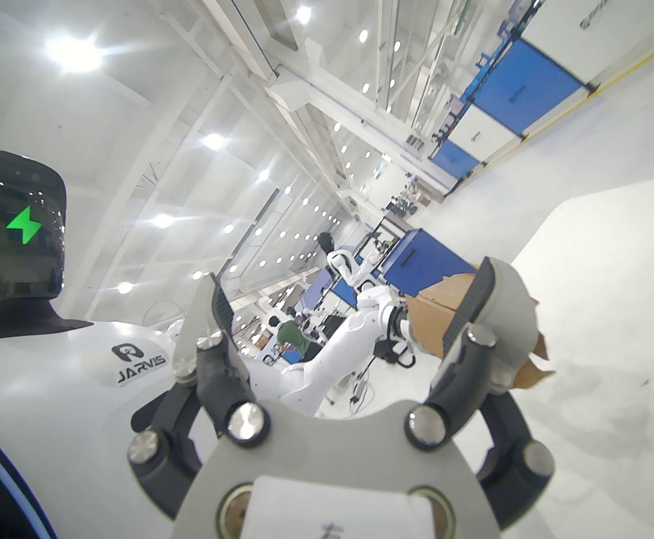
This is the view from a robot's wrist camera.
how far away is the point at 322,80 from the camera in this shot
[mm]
3882 millimeters
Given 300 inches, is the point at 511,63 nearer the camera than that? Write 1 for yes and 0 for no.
1
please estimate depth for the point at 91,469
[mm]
188 millimeters
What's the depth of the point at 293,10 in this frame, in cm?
303.4 centimeters
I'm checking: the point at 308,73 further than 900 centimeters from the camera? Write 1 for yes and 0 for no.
0
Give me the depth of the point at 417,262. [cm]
166.9 centimeters
